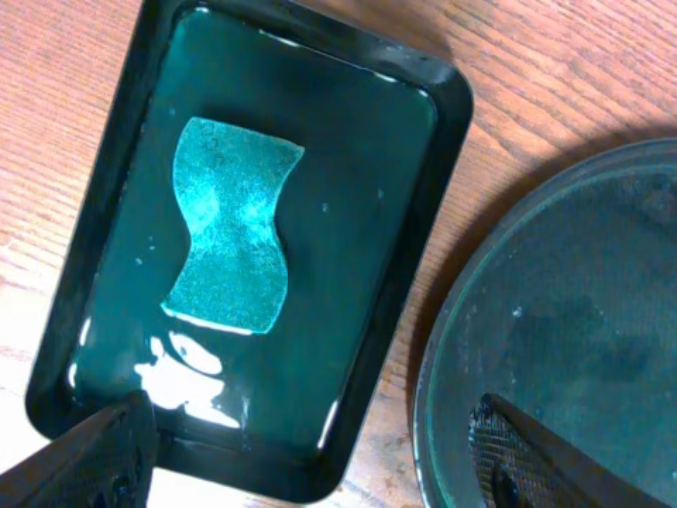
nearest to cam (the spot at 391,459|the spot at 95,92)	The spot at 95,92
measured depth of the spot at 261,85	279 millimetres
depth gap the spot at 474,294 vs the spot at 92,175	78 millimetres
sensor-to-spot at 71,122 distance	265 millimetres
